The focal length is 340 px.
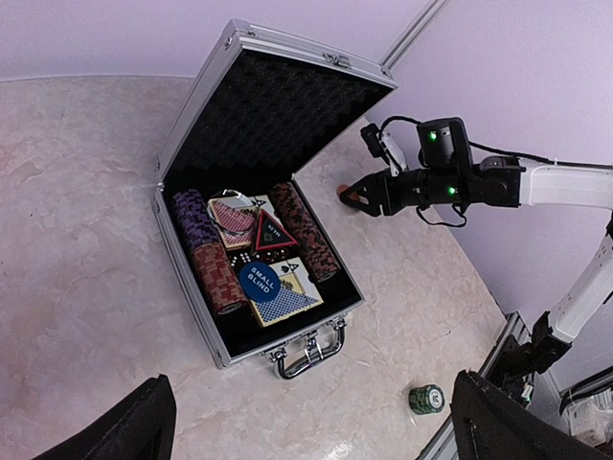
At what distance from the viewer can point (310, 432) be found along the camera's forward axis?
1.029 ft

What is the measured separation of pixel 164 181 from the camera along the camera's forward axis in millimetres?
347

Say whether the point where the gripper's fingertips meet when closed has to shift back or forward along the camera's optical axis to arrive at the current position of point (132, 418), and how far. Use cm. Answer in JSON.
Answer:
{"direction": "back", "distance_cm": 2.5}

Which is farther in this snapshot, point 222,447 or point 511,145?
point 511,145

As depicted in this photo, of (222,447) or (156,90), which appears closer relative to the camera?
(222,447)

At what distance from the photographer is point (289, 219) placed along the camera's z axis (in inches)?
17.08

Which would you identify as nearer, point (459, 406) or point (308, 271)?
point (459, 406)

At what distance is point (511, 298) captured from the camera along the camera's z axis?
0.740 meters

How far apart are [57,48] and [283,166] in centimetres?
40.0

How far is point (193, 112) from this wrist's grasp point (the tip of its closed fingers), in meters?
0.244

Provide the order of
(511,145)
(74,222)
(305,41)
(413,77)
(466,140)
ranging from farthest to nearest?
1. (413,77)
2. (511,145)
3. (466,140)
4. (74,222)
5. (305,41)

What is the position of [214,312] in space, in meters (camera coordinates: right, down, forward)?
(-0.090, 0.079, 0.311)

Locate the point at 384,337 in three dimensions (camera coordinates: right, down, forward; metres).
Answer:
(0.107, 0.149, 0.449)

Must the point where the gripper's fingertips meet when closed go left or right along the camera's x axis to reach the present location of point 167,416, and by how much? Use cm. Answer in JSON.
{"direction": "left", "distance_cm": 4.5}

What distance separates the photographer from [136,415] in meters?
0.071

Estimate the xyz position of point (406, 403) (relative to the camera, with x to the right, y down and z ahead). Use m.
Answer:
(0.132, 0.231, 0.398)

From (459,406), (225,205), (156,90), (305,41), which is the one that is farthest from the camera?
(156,90)

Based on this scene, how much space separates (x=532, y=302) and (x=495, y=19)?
2.306 feet

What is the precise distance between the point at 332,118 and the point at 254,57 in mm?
156

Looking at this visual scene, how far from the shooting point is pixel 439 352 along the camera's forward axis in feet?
1.610

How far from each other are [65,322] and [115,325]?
50 mm

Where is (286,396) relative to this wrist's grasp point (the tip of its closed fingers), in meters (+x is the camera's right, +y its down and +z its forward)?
(-0.023, 0.123, 0.233)

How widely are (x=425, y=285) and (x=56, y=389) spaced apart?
22.06 inches

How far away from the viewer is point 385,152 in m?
0.506

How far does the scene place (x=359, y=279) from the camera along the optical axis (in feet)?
1.605

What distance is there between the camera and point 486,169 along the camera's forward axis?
16.17 inches

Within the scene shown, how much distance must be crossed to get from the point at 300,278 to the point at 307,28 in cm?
52.5
